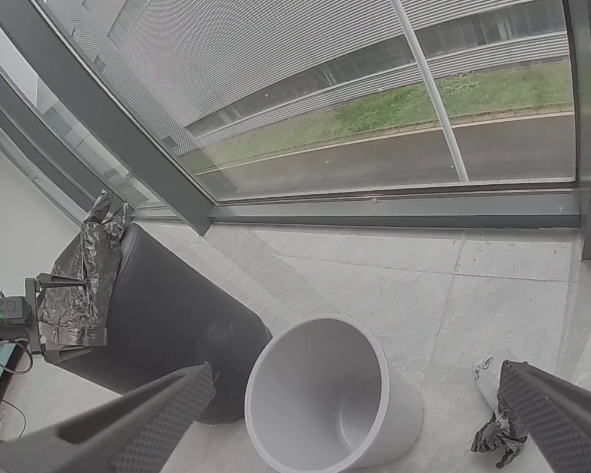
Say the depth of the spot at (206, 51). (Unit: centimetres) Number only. 70.4
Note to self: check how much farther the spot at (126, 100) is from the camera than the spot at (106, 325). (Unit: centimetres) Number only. 63.2
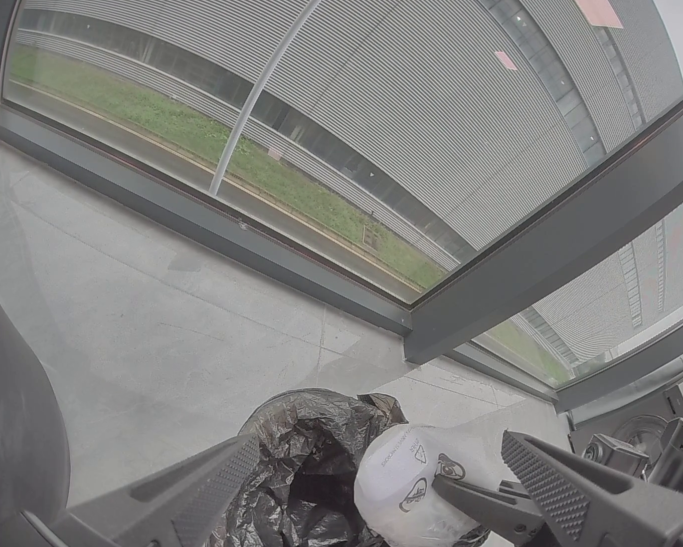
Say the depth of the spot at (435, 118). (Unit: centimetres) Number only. 41.6
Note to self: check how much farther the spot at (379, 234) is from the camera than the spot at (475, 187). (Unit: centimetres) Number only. 10.7
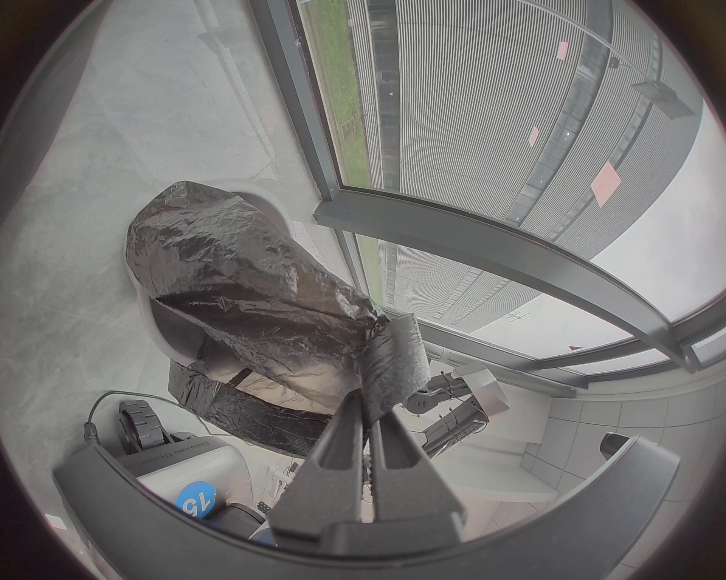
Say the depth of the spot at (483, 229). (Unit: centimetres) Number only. 57.6
